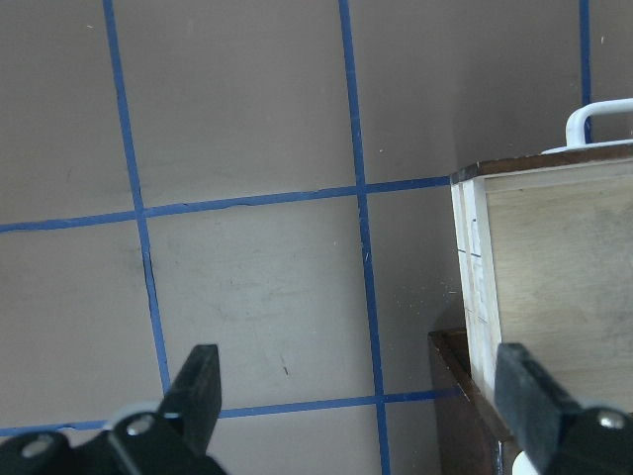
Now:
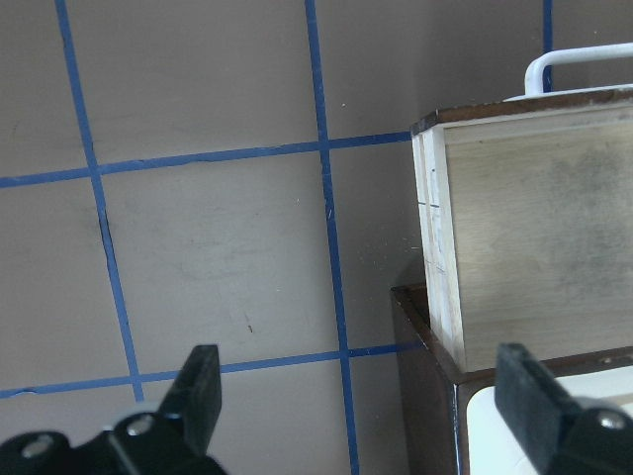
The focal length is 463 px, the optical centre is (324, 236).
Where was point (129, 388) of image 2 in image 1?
hidden
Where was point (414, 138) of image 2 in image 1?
[454, 186]
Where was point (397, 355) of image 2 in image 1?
[434, 402]
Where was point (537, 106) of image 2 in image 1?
[580, 158]
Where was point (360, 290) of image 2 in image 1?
[397, 334]
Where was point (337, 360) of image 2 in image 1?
[373, 405]
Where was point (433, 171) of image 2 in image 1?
[474, 221]
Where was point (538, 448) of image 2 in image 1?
on the gripper
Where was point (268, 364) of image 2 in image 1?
[303, 407]
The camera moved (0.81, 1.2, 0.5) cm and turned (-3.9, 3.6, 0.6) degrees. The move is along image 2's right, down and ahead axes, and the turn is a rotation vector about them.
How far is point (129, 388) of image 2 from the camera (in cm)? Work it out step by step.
Same point in image 1: hidden, so can't triangulate
Depth: about 52.6 cm
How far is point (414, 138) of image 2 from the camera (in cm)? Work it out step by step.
Same point in image 1: (454, 186)
Lens distortion: small
With the camera's turn undone = (454, 186) rotated by (3.9, -3.6, -0.6) degrees = (424, 154)
Disparity in y = 154 - 138 = 16 px
Pixels from centre = 154 - 236 = -82 px
Depth = (focal length * move down - pixels from centre * move ahead) / disparity = (463 * 1.2 - (-82) * 0.5) / 16 = (555.6 - (-41)) / 16 = 596.6 / 16 = 37.3 cm
